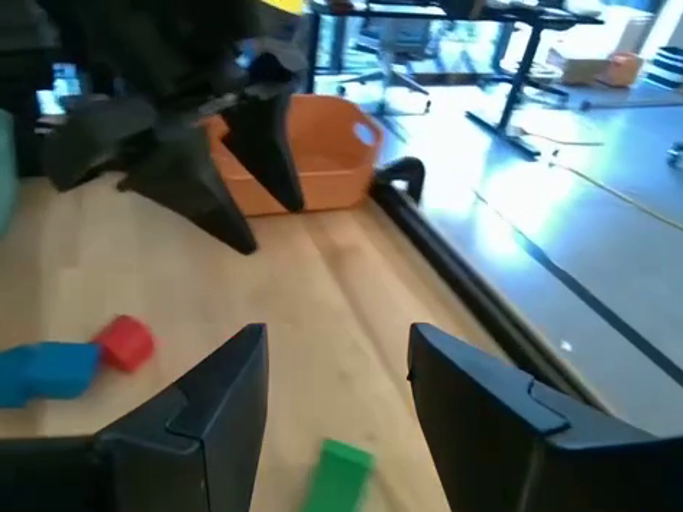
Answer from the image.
Question: narrower than 6.2 cm, the small blue block at (64, 366)?
A) No
B) Yes
Answer: B)

Question: How broad is the red block at (125, 337)?
A) 6 cm
B) 3 cm
C) 16 cm
D) 10 cm
Answer: B)

Question: Measure how far the red block at (125, 337) and the small blue block at (64, 366) are from each other. Report lengths in centimeters. Round it.
Answer: 4 cm

